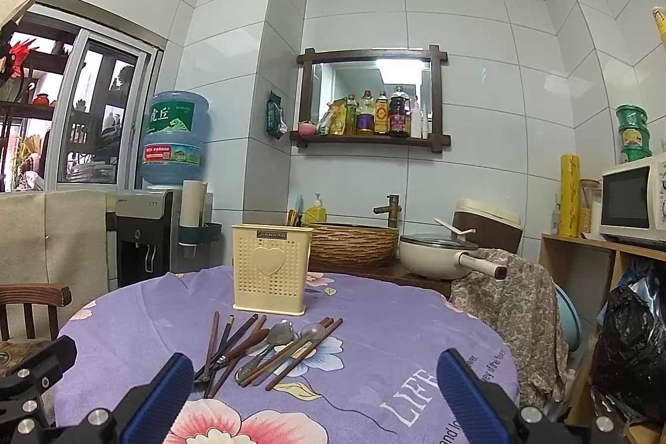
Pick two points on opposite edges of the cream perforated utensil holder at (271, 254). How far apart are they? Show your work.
Physical size: about 13.0 cm
Edge pixels: (234, 266), (306, 272)
Size in the image = sqrt((306 - 234)^2 + (272 - 266)^2) = 72 px
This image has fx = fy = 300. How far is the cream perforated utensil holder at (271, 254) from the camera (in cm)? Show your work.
Distance from the camera = focal length * physical size / size in the image = 300 * 13.0 / 72 = 54.2 cm
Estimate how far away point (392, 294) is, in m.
0.682
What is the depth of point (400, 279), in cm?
93.7
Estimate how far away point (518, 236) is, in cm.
99.6
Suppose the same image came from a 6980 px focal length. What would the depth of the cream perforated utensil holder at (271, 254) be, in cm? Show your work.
Distance from the camera = focal length * physical size / size in the image = 6980 * 13.0 / 72 = 1260.3 cm
